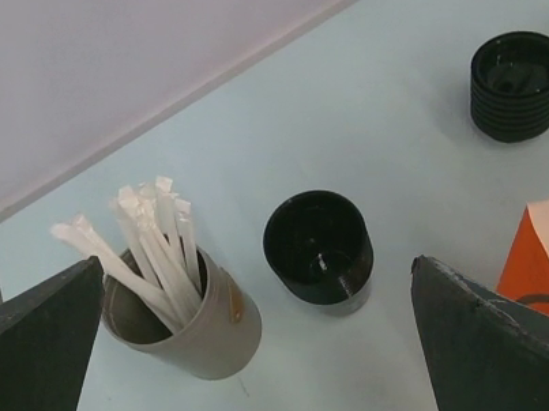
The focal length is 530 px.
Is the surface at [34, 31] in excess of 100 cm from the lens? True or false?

false

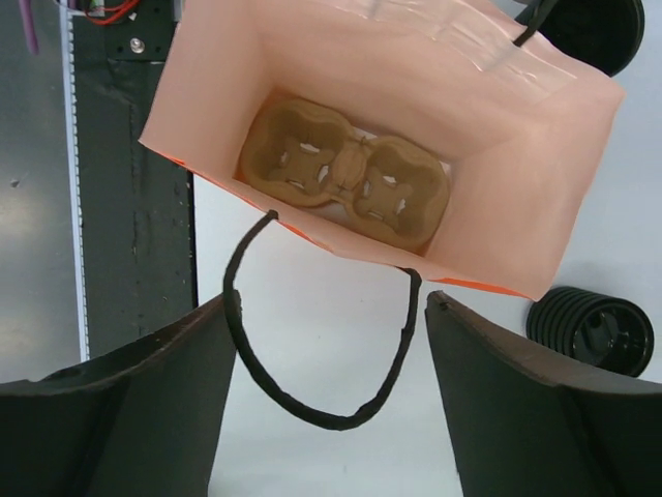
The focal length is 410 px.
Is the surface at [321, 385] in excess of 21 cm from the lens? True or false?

true

